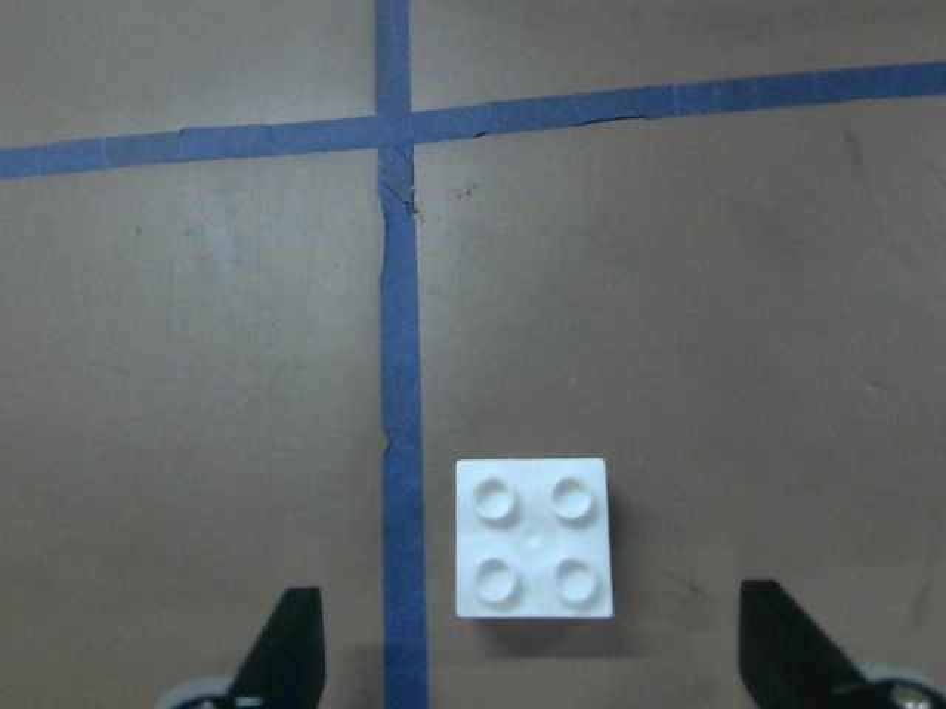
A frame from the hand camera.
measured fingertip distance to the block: 2.6 centimeters
